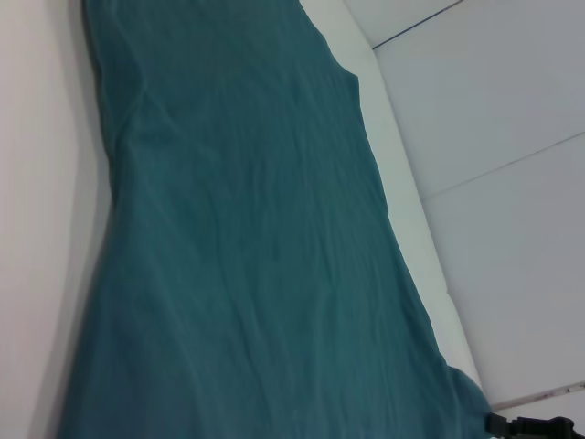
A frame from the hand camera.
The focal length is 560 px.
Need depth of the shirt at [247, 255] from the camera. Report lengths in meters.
0.350 m

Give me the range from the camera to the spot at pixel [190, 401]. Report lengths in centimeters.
23.2 cm

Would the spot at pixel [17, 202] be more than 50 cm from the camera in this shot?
no

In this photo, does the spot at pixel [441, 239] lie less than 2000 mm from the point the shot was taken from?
yes

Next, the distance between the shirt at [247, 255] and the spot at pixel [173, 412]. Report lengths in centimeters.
14.0 cm

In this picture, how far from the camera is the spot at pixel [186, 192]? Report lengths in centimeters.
31.2 cm

